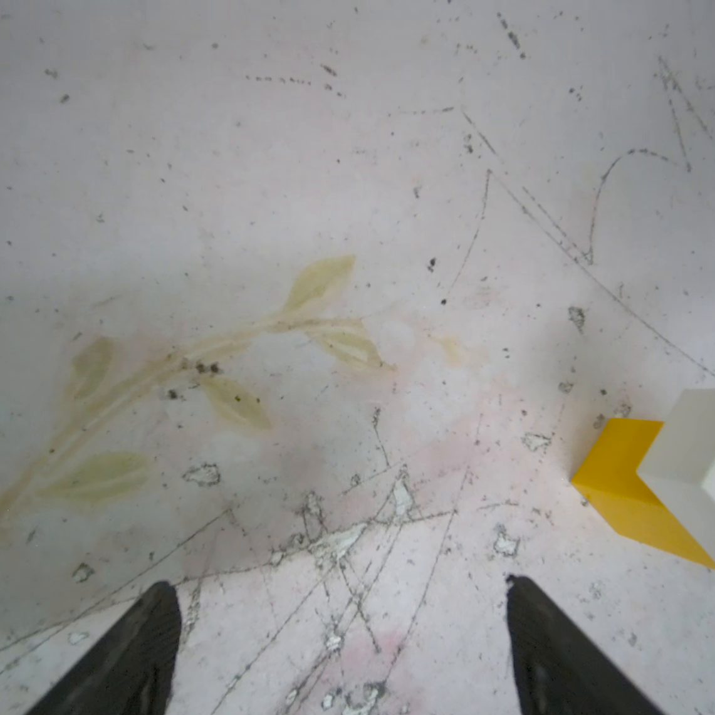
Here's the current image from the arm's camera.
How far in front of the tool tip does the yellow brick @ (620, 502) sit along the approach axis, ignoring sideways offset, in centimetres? 5.1 centimetres
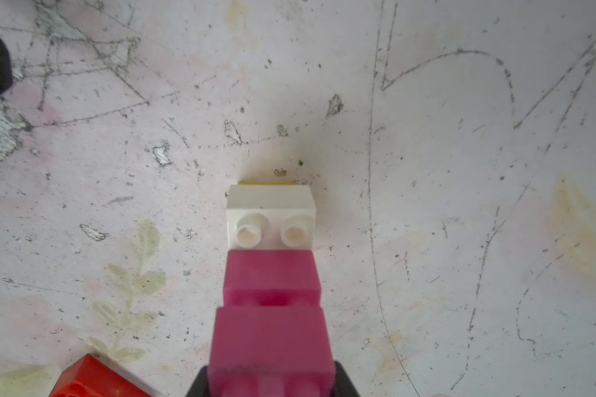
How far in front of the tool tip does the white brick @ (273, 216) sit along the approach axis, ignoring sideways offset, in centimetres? 3.4 centimetres
